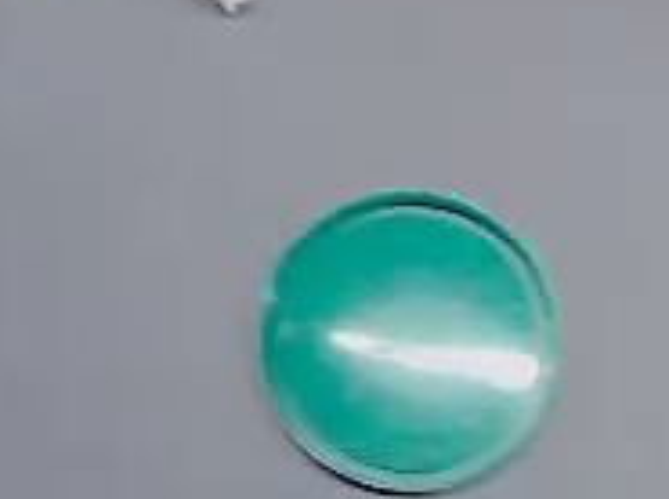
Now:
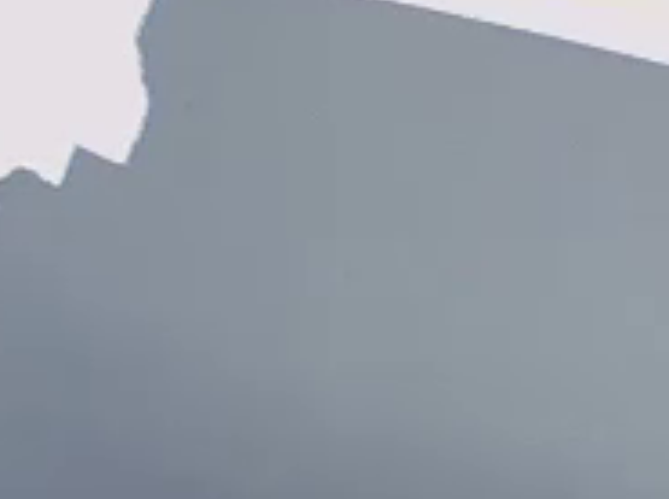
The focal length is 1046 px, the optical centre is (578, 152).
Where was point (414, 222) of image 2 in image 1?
out of view
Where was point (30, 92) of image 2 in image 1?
out of view
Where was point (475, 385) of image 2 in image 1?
out of view
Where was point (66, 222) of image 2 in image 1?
out of view
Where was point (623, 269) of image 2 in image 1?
out of view
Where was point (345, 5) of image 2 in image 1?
out of view
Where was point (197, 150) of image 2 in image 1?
out of view
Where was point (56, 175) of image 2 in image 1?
out of view
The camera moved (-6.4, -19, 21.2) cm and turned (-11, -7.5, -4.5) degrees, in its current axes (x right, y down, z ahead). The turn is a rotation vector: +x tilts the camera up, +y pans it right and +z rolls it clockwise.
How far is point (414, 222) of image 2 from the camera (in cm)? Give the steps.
Same point in image 1: out of view, so can't triangulate
Depth by eye ≈ 13.4 cm
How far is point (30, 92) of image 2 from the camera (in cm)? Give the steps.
Same point in image 1: out of view, so can't triangulate
Depth by eye ≈ 14.3 cm
